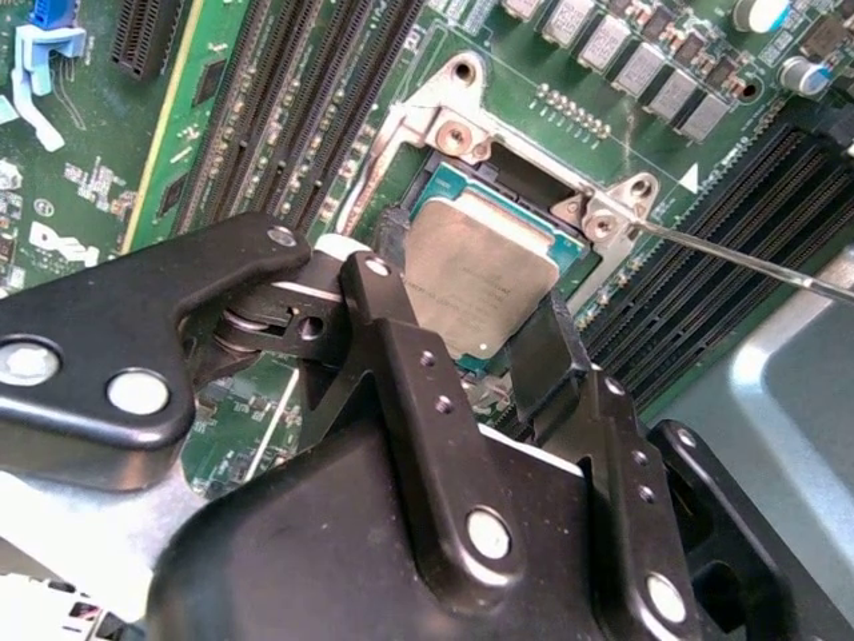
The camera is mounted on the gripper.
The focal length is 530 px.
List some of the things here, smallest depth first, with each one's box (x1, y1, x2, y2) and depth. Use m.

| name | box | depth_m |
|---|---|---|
| thin metal rod | [630, 216, 854, 304] | 0.103 |
| black RAM slot | [111, 0, 183, 80] | 0.113 |
| cylindrical capacitor | [779, 56, 831, 97] | 0.118 |
| black expansion slot | [250, 0, 372, 212] | 0.120 |
| black expansion slot | [207, 0, 323, 222] | 0.122 |
| black expansion slot | [286, 0, 424, 232] | 0.124 |
| green motherboard | [0, 0, 854, 497] | 0.133 |
| black expansion slot | [172, 0, 271, 235] | 0.134 |
| black expansion slot | [582, 104, 854, 409] | 0.139 |
| silver metal cover | [404, 192, 559, 359] | 0.145 |

